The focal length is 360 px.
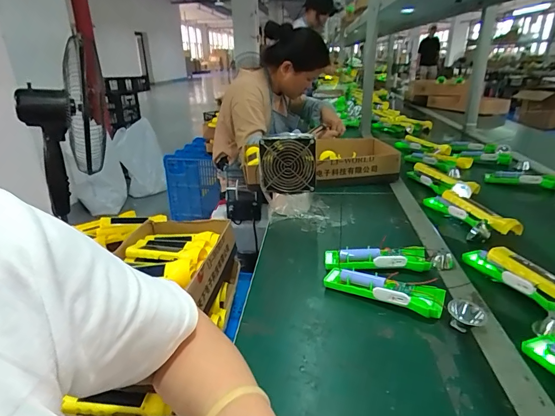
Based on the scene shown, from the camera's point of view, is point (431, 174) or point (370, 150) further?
point (370, 150)

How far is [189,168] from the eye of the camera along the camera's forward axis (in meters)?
2.020

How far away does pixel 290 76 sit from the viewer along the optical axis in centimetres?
130.1

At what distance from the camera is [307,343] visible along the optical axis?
17.73 inches

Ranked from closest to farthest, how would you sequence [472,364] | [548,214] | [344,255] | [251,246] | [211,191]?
1. [472,364]
2. [344,255]
3. [548,214]
4. [251,246]
5. [211,191]

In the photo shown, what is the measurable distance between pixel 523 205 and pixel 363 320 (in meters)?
0.704

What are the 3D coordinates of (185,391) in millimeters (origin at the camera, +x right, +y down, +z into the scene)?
(-79, 158, 312)

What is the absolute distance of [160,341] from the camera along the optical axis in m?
0.292

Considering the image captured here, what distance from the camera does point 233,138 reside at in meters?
1.347

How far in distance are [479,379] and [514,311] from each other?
219mm

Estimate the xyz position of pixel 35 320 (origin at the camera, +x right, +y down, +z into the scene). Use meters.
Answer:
(-0.132, 0.061, 0.198)

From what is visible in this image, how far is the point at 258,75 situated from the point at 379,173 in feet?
2.131

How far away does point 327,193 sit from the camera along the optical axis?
0.929 metres

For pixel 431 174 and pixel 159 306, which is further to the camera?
pixel 431 174

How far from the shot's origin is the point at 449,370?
403 mm

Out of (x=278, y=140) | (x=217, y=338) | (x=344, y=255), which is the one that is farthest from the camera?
(x=278, y=140)

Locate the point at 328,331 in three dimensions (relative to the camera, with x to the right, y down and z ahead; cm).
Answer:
(6.6, 16.0, 47.0)

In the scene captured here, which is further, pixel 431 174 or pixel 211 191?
pixel 211 191

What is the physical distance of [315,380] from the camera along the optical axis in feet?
1.312

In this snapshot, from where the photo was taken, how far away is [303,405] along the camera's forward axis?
1.218 ft

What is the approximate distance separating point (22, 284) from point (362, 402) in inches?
12.87

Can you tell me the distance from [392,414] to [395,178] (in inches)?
27.39

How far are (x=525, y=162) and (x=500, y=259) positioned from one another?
0.685 m
